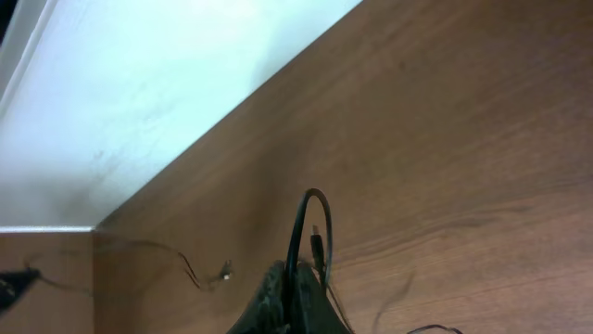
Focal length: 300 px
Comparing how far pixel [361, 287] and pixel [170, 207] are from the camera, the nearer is pixel [361, 287].
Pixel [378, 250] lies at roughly 44.8 centimetres from the camera.
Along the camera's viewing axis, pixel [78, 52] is 49.0 centimetres out.
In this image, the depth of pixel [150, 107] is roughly 64.6 centimetres.
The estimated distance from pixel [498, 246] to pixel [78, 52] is 67.8 centimetres.
